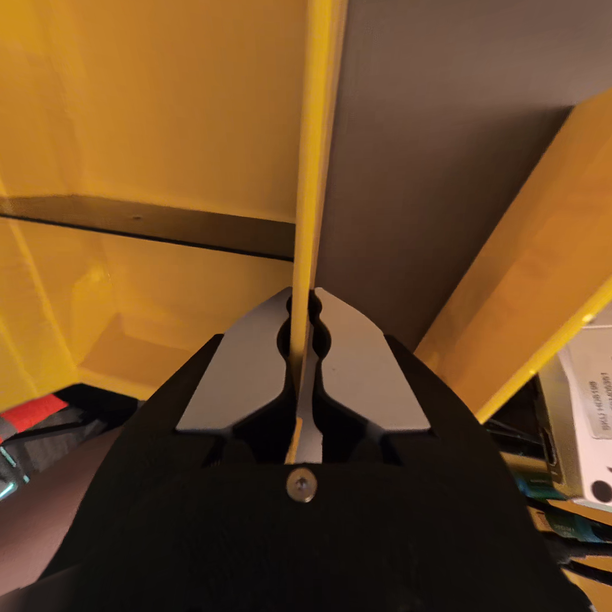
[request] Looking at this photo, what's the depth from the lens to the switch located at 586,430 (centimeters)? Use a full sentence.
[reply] The range from the camera to the switch located at 586,430 is 9.8 centimeters.
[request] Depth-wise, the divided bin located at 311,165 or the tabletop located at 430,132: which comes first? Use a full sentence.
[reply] Of the divided bin located at 311,165 and the tabletop located at 430,132, the camera is closer to the divided bin.
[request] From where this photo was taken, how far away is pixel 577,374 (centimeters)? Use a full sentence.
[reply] Judging by eye, pixel 577,374 is 10.2 centimeters from the camera.
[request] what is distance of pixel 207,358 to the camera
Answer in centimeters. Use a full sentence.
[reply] The camera is separated from pixel 207,358 by 8.5 centimeters.
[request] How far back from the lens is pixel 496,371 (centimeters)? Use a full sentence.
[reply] Pixel 496,371 has a depth from the camera of 9.3 centimeters.
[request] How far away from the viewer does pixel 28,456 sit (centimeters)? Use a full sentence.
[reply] Judging by eye, pixel 28,456 is 225.2 centimeters from the camera.
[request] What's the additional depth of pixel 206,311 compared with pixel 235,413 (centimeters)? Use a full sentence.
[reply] Taking pixel 235,413 as the reference, pixel 206,311 is farther away by 14.8 centimeters.
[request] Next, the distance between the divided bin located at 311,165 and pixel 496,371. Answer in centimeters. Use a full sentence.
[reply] The distance from the divided bin located at 311,165 to pixel 496,371 is 9.5 centimeters.
